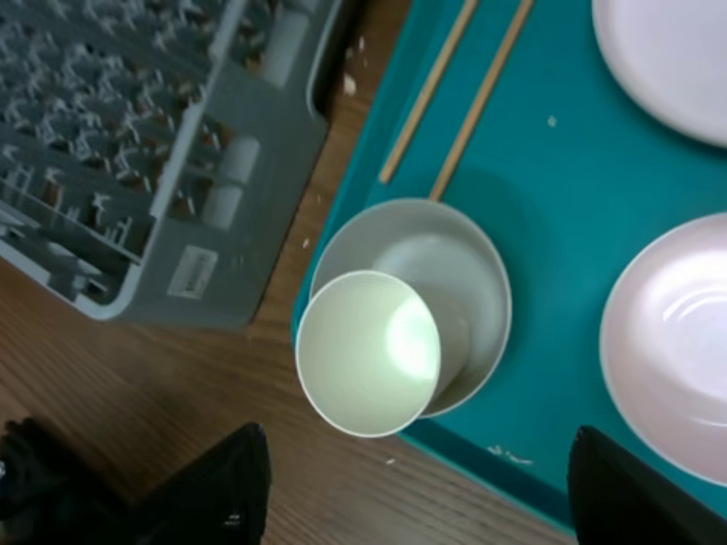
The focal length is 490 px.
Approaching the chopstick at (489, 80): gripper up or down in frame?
Up
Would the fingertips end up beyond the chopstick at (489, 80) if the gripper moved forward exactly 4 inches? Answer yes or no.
No
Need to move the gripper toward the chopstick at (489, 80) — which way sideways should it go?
Right
